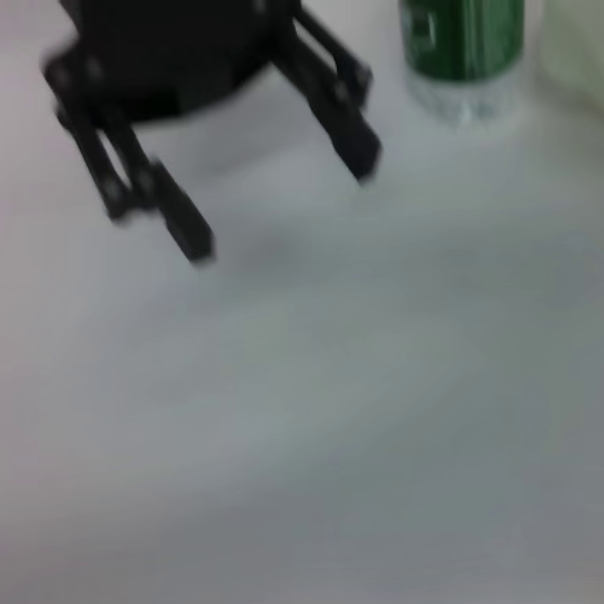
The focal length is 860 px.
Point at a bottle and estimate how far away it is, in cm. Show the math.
Location: (464, 43)
Opposite edges: (407, 61), (520, 61)
Span in pixels = 520 - 407 = 113 px
Physical span ~ 5.5 cm
Depth = focal length * physical span / span in pixels = 860 * 5.5 / 113 = 41.9 cm
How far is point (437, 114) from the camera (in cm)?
45.1
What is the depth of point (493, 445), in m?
0.345
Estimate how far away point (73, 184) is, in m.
0.456
